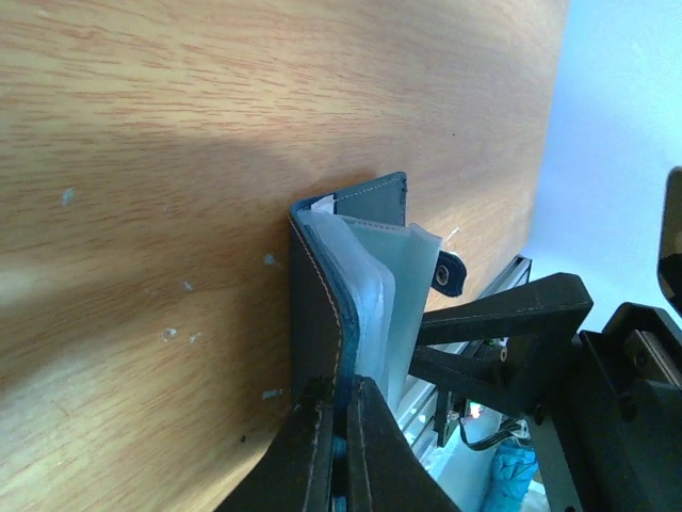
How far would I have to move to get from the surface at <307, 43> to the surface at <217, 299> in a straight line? 90 mm
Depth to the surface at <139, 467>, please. 116 mm
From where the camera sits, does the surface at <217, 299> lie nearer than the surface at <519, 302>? yes
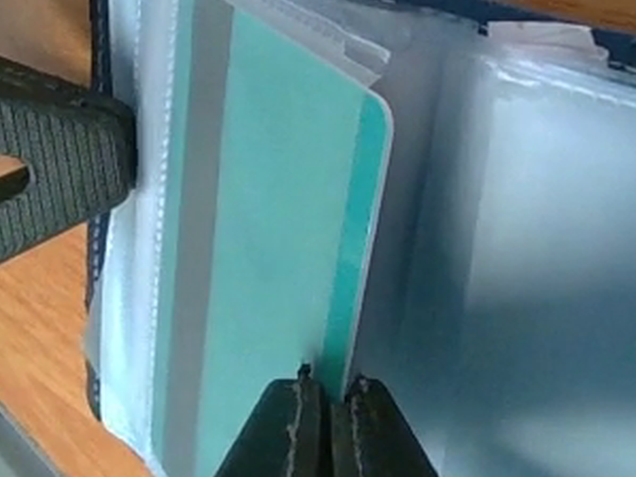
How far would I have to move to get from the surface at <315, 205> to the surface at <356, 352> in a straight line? 18 mm
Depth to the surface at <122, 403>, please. 157 mm
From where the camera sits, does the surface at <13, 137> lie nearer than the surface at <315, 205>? no
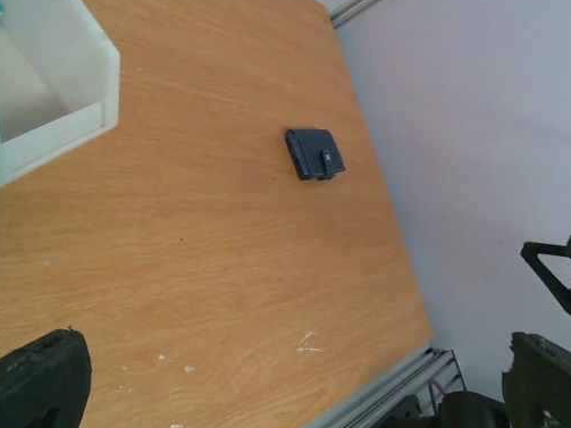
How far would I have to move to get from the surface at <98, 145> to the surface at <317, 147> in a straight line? 339 mm
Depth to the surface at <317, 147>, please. 651 mm
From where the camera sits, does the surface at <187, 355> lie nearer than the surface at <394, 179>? yes
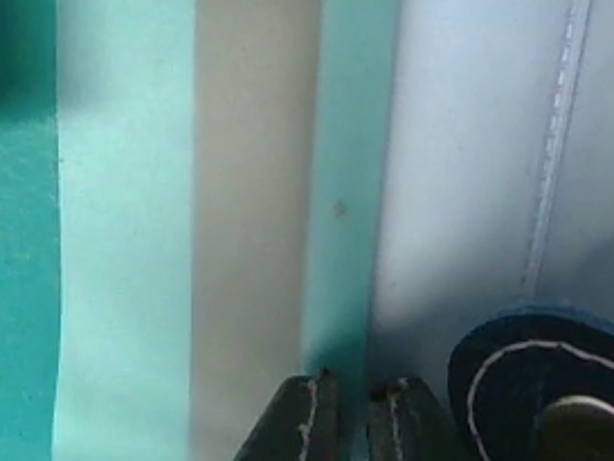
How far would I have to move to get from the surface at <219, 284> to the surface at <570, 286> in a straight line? 37 mm
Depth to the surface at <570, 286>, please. 81 mm
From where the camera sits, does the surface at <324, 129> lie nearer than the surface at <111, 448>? yes
